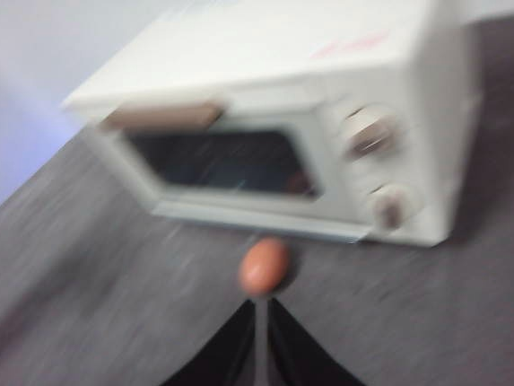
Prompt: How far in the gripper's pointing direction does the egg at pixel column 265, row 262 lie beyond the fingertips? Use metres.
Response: approx. 0.249 m

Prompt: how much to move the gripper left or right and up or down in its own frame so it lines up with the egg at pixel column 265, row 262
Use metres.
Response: right 0.005 m, down 0.116 m

